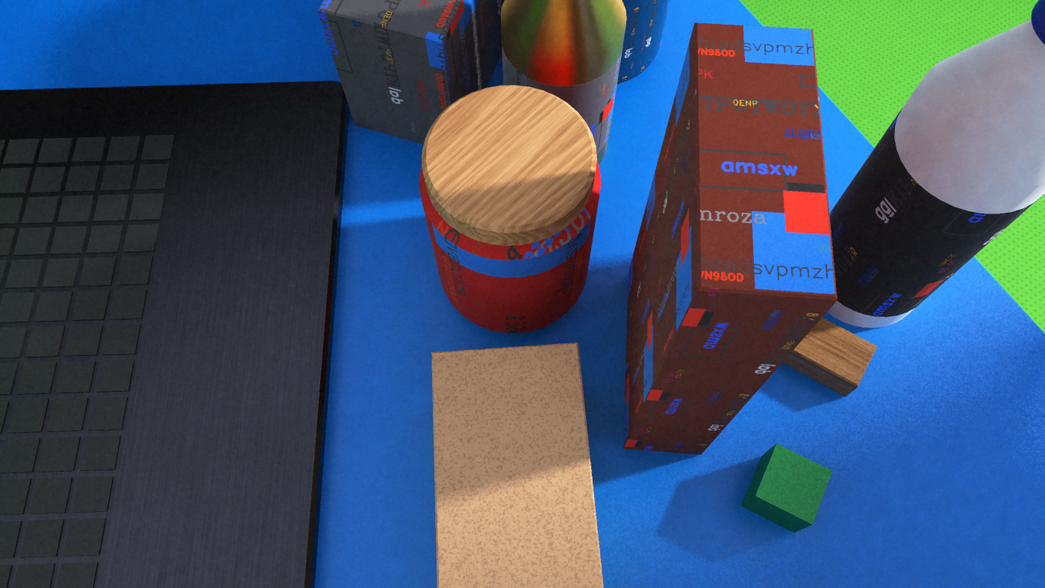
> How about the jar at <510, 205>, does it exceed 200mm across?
No.
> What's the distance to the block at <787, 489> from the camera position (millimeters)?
Roughly 351mm.
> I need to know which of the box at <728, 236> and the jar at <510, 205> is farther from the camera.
The jar.
